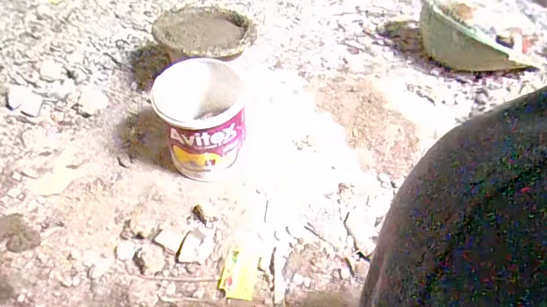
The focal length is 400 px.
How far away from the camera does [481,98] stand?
1.231m

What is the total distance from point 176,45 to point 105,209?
17.14 inches

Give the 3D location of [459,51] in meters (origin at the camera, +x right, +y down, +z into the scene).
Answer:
(0.569, -0.310, 1.220)

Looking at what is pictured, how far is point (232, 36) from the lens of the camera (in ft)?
3.606

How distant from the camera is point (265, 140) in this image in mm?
959

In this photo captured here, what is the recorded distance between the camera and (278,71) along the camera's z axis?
3.948ft

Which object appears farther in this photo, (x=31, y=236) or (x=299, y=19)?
(x=299, y=19)

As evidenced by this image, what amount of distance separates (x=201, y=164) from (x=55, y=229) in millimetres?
306

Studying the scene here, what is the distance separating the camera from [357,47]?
1358mm

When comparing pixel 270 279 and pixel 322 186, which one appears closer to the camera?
pixel 270 279

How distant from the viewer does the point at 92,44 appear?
46.91 inches

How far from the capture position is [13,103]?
0.997 meters

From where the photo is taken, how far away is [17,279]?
2.282 ft

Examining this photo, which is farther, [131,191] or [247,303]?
[131,191]

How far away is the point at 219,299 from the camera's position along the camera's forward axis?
2.341 ft

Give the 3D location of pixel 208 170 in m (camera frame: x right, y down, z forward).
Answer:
(-0.139, 0.037, 0.858)

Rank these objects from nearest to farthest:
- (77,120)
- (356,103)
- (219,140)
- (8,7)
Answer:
1. (219,140)
2. (77,120)
3. (356,103)
4. (8,7)

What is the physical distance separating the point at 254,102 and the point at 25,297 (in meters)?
0.627

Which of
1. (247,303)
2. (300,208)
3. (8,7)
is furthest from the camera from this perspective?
(8,7)

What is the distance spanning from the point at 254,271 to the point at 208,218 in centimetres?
14.9

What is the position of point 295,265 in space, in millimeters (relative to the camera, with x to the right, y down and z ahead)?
(42, 215, 767)

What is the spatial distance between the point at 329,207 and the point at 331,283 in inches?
7.07

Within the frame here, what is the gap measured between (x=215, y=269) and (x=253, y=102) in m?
0.433
